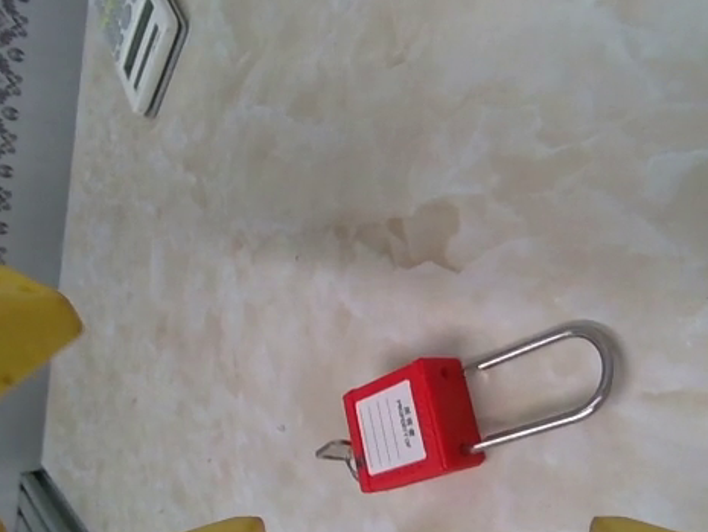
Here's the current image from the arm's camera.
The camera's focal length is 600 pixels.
Which way must the camera pan, right or left, for the calculator to leave the frame without ever passing the middle?
right
Scanning the picture right to left like Arabic text, which would you reach first, the calculator or the keyed lock?
the keyed lock
Would the calculator need a longer hook than the keyed lock to pull it in to the camera?
yes
Suppose a depth sensor's output is colored so far things are bright and near things are dark. Which of the keyed lock or the calculator shows up darker?
the keyed lock
